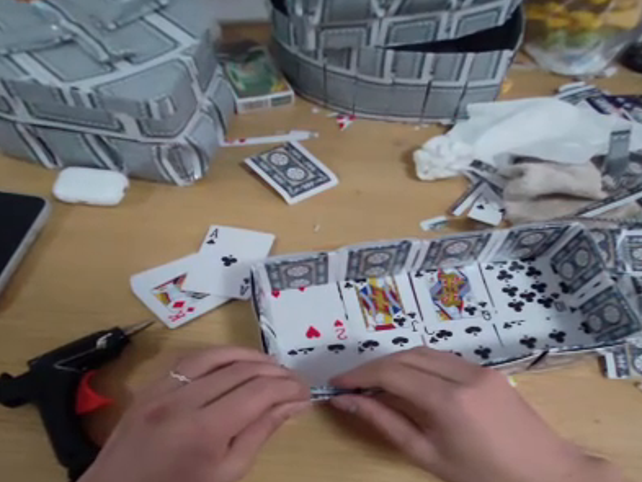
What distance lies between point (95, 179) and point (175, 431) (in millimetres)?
341

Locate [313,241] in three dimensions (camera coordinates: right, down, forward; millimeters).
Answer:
(-6, 3, 460)

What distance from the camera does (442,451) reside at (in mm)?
240

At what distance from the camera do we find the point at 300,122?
0.569m

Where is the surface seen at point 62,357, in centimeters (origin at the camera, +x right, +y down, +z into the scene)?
(-18.3, 10.9, 34.8)

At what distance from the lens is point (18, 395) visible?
33.2 cm

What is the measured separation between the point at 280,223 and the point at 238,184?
0.069 m

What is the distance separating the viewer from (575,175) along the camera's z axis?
436 millimetres

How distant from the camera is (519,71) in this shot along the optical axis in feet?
2.035

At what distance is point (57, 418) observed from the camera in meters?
0.315

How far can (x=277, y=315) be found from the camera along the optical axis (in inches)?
15.86

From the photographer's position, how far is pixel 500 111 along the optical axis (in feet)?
1.722

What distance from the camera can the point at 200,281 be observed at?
41.9 centimetres

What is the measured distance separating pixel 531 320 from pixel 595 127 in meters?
0.240

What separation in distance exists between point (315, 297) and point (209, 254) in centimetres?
10.3

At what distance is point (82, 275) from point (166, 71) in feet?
0.707

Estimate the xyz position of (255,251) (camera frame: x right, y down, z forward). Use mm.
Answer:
(-54, 14, 443)

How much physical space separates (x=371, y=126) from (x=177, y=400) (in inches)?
16.33
